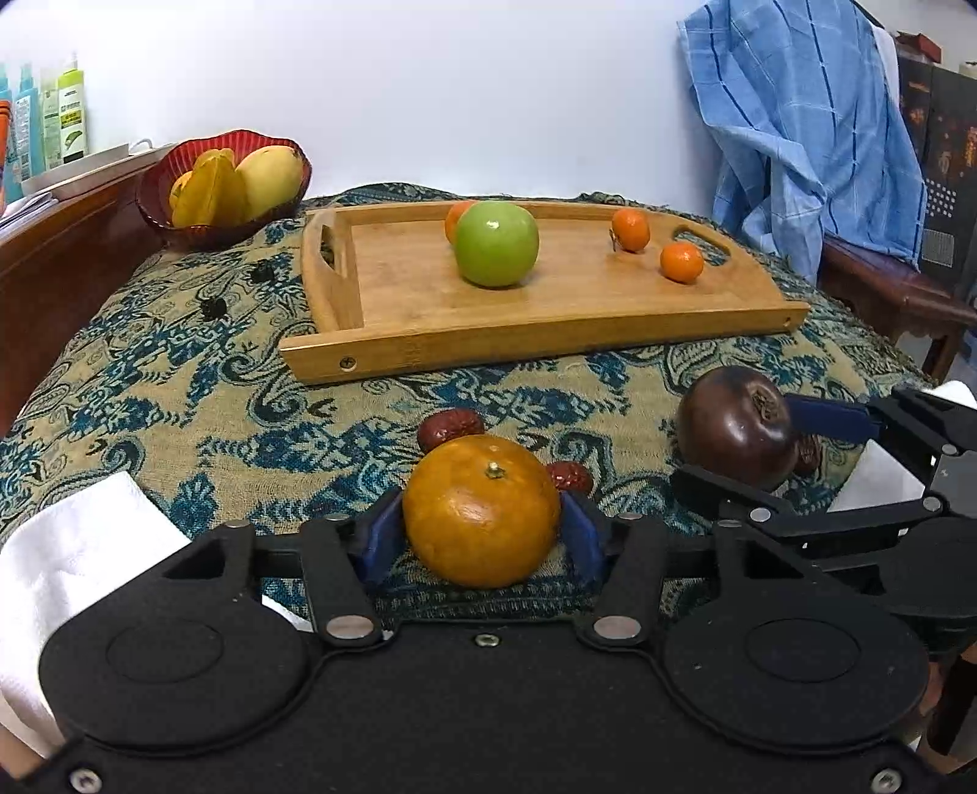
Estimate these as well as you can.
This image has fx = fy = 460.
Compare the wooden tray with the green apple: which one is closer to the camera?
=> Closer: the wooden tray
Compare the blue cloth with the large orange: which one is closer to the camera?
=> Closer: the large orange
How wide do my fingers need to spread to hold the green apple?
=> Approximately 0.060 m.
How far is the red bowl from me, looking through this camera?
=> The depth is 0.389 m.
